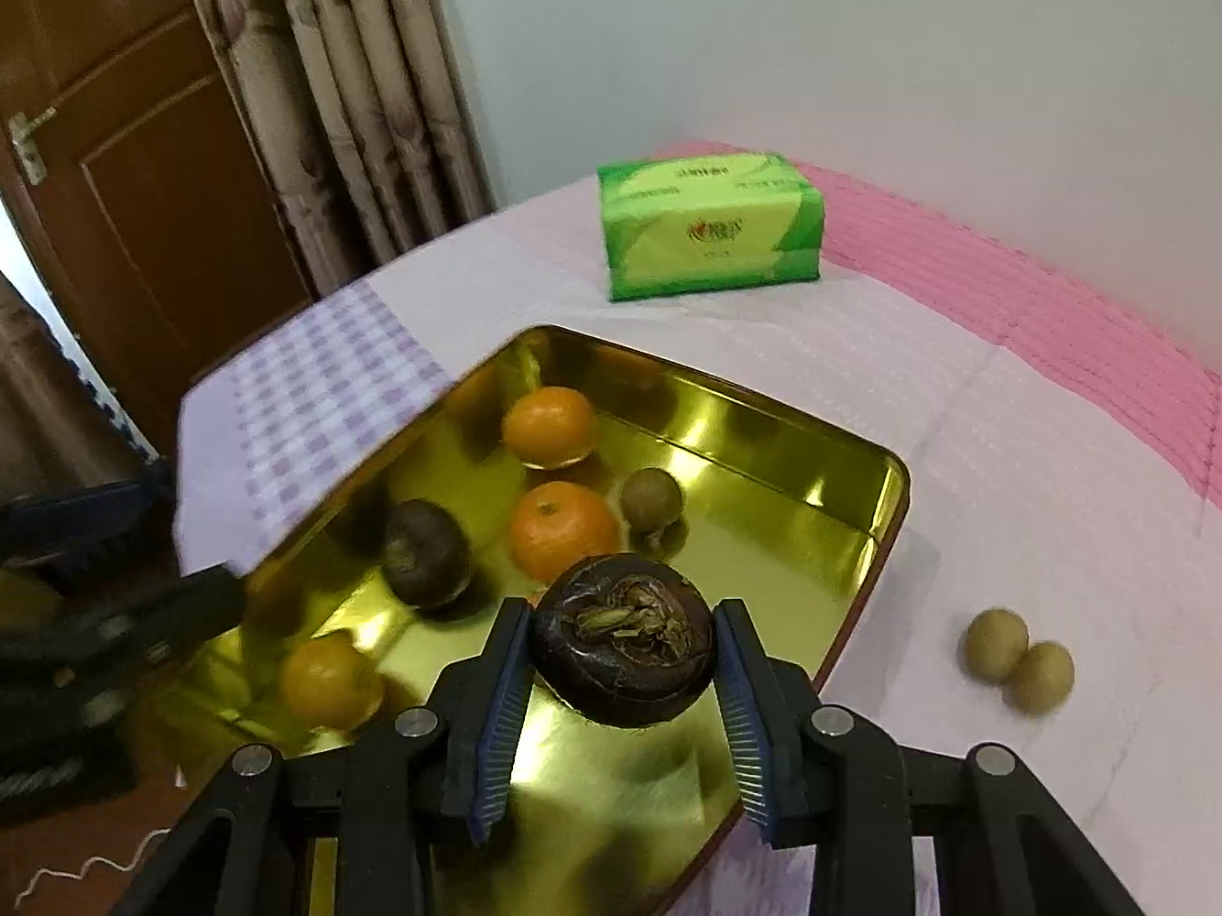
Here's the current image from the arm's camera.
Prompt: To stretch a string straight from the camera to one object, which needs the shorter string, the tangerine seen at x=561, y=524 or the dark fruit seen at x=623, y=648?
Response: the dark fruit

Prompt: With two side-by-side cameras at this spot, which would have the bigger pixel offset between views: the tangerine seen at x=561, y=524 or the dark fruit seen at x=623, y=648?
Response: the dark fruit

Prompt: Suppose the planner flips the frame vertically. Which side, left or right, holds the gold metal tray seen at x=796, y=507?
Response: right

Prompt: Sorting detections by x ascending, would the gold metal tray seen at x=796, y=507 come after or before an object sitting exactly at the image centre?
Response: after

